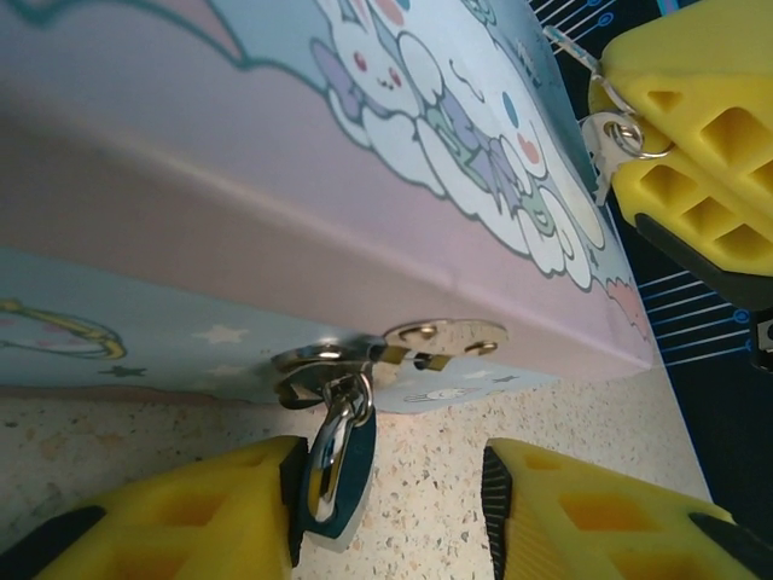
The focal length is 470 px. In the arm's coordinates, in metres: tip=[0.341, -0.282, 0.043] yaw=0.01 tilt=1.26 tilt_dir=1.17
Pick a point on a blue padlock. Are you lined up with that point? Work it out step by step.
Blue padlock: pixel (342, 476)
Where the gripper would land if lowered vertically: (287, 482)
Error right in the image: about -0.017 m, after correcting for the viewing angle (in raw pixels, the point is right of the landing spot)
Error up in the image: about -0.007 m
Image right, in the arm's axes = (cos(yaw), sin(yaw)) = (cos(0.01), sin(0.01)) = (1.000, 0.010)
Image up, in the arm's axes = (-sin(yaw), cos(yaw)) = (-0.010, 1.000)
Move = error right * image right + error up * image up = -0.017 * (1.000, 0.010) + (-0.007) * (-0.010, 1.000) = (-0.017, -0.007) m
Goal = tip + move = (0.341, -0.282) + (-0.017, -0.007) = (0.324, -0.289) m
Distance to move = sqrt((-0.017)^2 + (-0.007)^2) = 0.018 m
Lined up (within 0.02 m)? 0.018 < 0.02, so yes
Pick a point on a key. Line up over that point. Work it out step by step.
Key: pixel (596, 155)
Where the gripper would land if lowered vertically: (287, 482)
Error right in the image: about 0.019 m
Error up in the image: about 0.069 m
Image right, in the arm's axes = (cos(yaw), sin(yaw)) = (cos(0.01), sin(0.01)) = (1.000, 0.010)
Image up, in the arm's axes = (-sin(yaw), cos(yaw)) = (-0.010, 1.000)
Move = error right * image right + error up * image up = 0.019 * (1.000, 0.010) + 0.069 * (-0.010, 1.000) = (0.018, 0.069) m
Goal = tip + move = (0.341, -0.282) + (0.018, 0.069) = (0.359, -0.213) m
Distance to move = sqrt(0.018^2 + 0.069^2) = 0.071 m
Lined up before moving (within 0.02 m)? 0.071 >= 0.02, so no
